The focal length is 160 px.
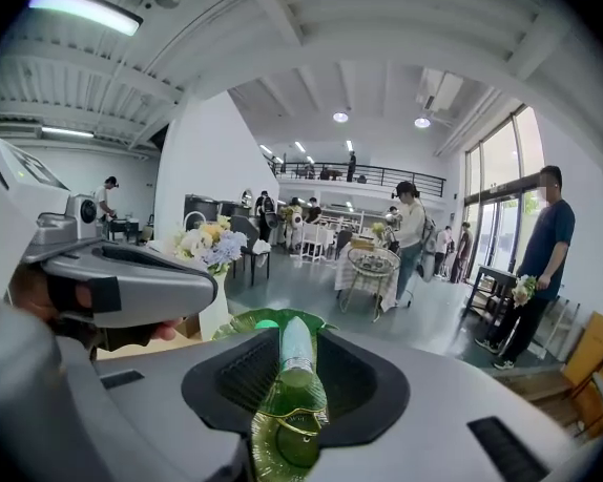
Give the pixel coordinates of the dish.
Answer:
(283, 442)

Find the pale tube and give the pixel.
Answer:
[295, 358]

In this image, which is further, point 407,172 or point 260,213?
point 407,172

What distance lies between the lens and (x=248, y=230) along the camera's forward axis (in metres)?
1.694

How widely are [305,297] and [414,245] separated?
140.7 cm

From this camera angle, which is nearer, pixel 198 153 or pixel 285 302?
pixel 285 302

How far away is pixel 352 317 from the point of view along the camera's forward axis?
1488 millimetres

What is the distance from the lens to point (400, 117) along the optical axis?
404.9cm

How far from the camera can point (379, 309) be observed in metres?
1.679

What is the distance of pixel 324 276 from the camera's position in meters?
2.683

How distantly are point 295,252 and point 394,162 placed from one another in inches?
189.66

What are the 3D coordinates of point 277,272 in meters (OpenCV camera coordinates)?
(-0.394, 0.523, 2.589)

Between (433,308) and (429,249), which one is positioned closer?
(429,249)

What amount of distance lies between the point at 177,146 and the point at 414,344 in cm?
330.7

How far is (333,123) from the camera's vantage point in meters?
4.757

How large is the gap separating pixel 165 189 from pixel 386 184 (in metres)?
6.193

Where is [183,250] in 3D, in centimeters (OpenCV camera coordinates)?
(-27.9, 2.0, 32.5)

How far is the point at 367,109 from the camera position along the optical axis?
4.240 meters

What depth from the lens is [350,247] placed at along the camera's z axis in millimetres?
1750
